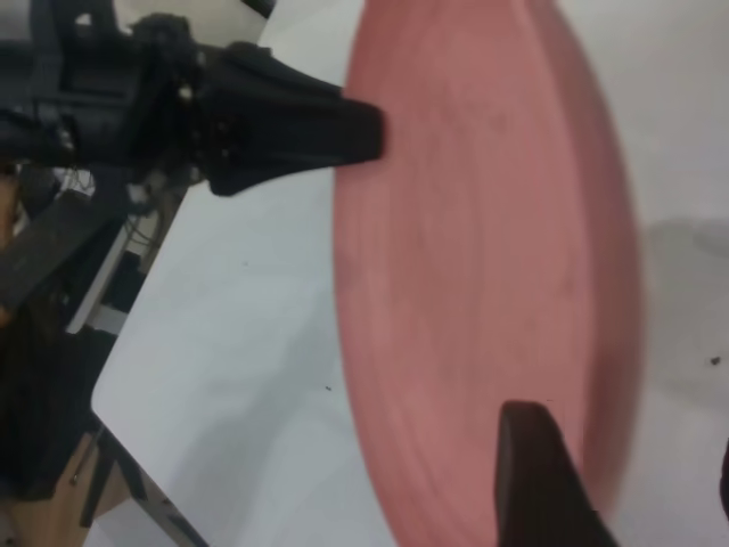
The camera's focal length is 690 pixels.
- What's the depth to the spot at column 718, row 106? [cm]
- 39.3cm.
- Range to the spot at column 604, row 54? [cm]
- 46.8cm.
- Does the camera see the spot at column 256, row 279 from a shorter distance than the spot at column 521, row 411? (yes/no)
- No.
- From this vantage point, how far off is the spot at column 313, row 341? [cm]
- 57.6cm.
